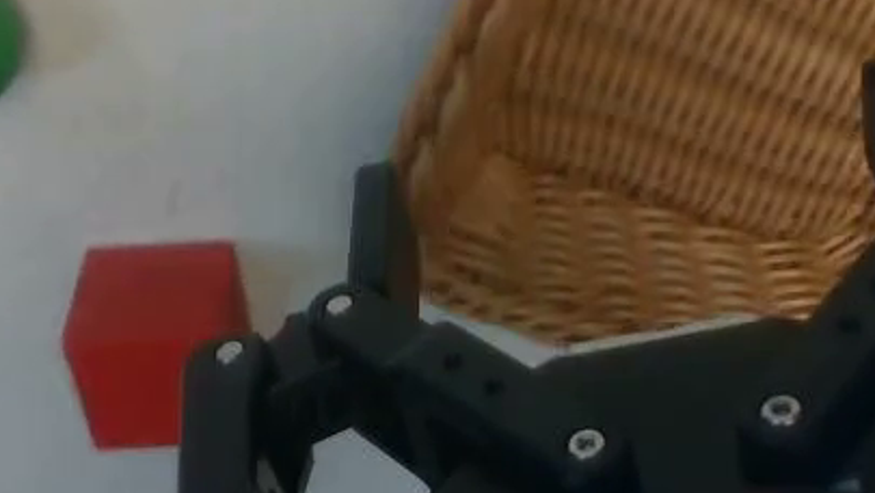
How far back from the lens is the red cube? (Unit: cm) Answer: 41.1 cm
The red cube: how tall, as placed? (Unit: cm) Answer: 5.1 cm
